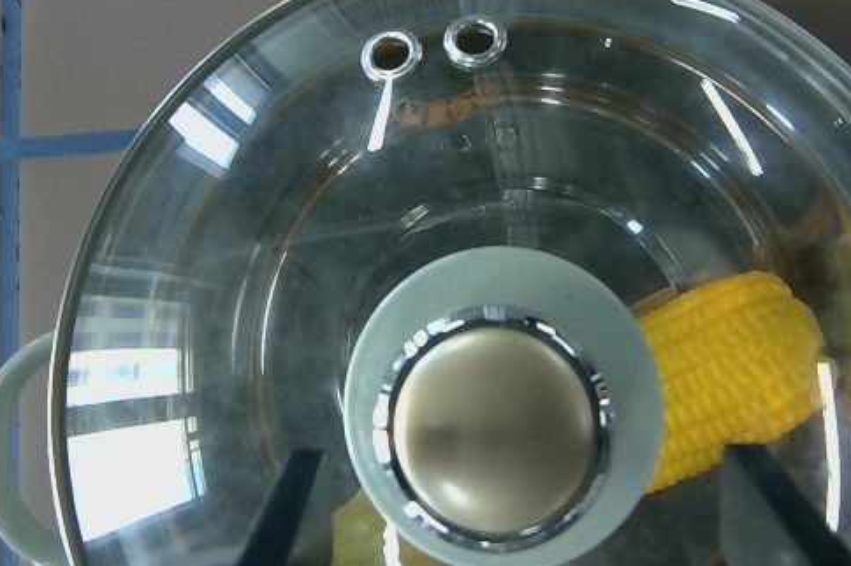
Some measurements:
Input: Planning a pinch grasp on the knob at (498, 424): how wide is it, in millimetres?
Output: Approximately 38 mm.
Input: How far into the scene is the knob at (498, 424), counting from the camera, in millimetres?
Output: Its depth is about 150 mm.
